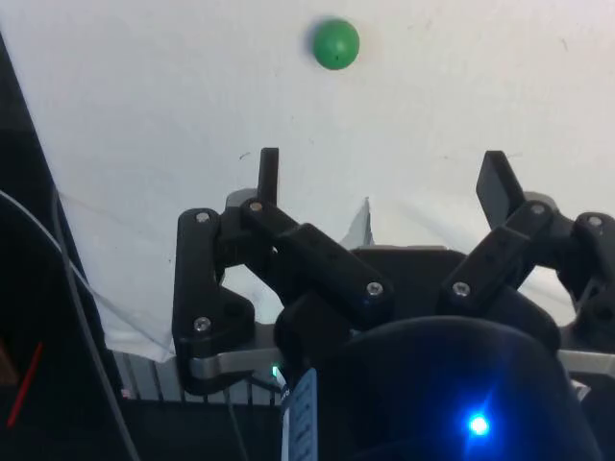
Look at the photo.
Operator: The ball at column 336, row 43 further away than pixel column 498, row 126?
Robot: nope
